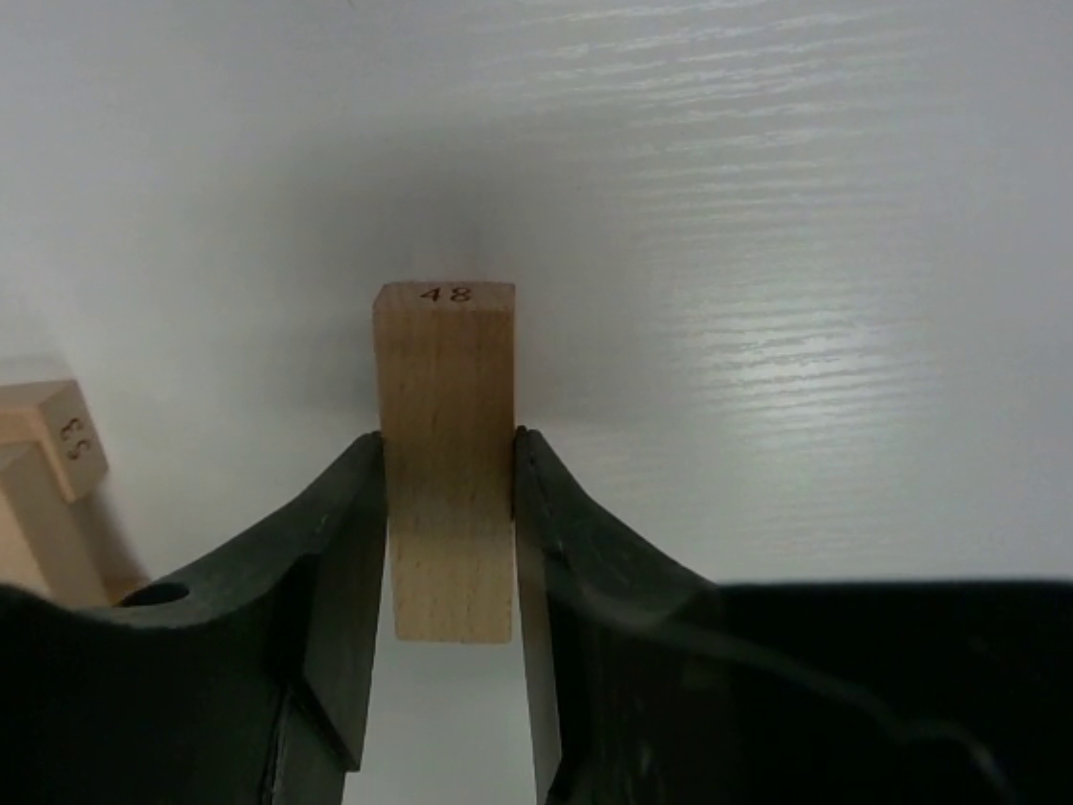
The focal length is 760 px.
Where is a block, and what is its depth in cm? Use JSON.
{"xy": [445, 460], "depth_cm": 13.9}
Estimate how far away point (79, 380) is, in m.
0.173
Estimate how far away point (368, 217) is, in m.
0.152
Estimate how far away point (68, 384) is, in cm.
17.1
